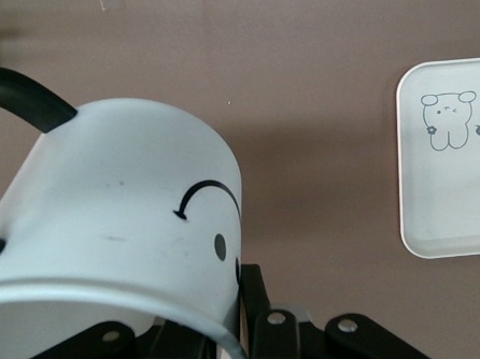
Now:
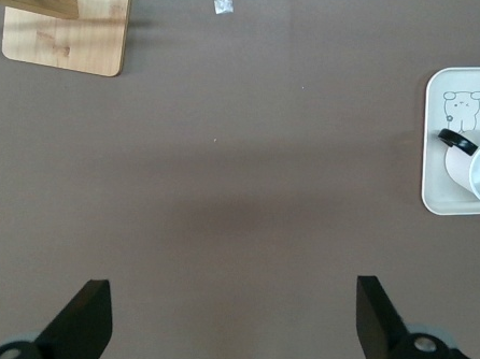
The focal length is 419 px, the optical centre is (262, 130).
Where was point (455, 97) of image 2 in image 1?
[438, 101]
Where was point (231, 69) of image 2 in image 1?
[132, 85]
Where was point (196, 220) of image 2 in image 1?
hidden
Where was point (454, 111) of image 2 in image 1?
[437, 120]
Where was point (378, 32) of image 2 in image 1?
[324, 21]
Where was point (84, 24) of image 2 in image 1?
out of view
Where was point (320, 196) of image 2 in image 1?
[265, 243]
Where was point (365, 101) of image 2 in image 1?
[315, 115]
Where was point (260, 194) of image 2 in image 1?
hidden
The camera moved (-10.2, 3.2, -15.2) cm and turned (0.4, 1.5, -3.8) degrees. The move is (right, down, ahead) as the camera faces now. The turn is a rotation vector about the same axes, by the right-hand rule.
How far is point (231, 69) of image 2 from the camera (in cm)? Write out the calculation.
In image 1: (132, 85)
Lens distortion: small
Corrected for the turn = (132, 85) rotated by (-0.4, -1.5, 3.8) degrees = (123, 79)
Disparity in x = 123 - 231 = -108 px
Pixels from centre = 123 - 262 = -139 px
Depth = (focal length * move right - pixels from centre * move ahead) / disparity = (419 * (-10.2) - (-139) * (-15.2)) / (-108) = (-4273.8 - 2112.8) / (-108) = -6386.6 / (-108) = 59.1 cm
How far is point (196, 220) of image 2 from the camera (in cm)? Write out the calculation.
In image 1: hidden, so can't triangulate
Depth ≈ 61.9 cm
